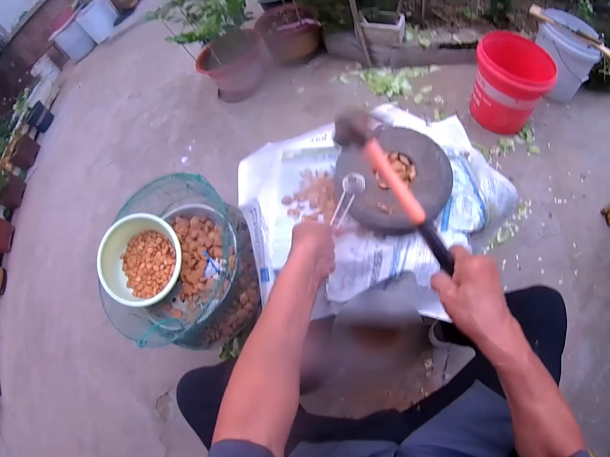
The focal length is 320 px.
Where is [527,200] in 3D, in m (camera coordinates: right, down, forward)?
(0.835, -0.124, 0.983)

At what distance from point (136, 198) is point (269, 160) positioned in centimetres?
38.1

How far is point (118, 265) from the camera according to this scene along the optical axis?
29.52 inches

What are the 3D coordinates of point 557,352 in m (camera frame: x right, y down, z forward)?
(0.425, 0.207, 0.380)

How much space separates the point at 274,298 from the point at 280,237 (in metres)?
0.230

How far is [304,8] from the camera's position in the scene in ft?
4.001

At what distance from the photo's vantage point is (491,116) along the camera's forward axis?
3.379 ft

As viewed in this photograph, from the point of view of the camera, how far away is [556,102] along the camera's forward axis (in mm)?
1129

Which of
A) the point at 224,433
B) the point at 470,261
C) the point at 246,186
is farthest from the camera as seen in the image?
the point at 246,186

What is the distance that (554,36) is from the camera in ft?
2.814

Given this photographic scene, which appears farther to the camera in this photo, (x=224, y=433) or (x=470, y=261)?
(x=470, y=261)

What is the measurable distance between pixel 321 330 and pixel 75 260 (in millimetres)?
1448

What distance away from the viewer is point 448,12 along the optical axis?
1.303m

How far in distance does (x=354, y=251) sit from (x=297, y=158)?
0.804 feet

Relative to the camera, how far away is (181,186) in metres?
0.748

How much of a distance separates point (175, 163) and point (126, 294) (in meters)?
0.881

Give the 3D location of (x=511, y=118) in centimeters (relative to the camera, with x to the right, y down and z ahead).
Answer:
(78.1, -45.5, 99.0)

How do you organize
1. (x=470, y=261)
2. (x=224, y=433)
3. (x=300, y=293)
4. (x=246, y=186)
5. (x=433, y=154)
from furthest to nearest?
(x=246, y=186) → (x=433, y=154) → (x=300, y=293) → (x=470, y=261) → (x=224, y=433)

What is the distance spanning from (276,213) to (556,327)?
0.570m

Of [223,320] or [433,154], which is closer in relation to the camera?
[433,154]

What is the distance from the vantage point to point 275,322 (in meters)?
0.367

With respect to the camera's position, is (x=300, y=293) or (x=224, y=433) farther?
(x=300, y=293)

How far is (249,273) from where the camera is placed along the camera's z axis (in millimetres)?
756
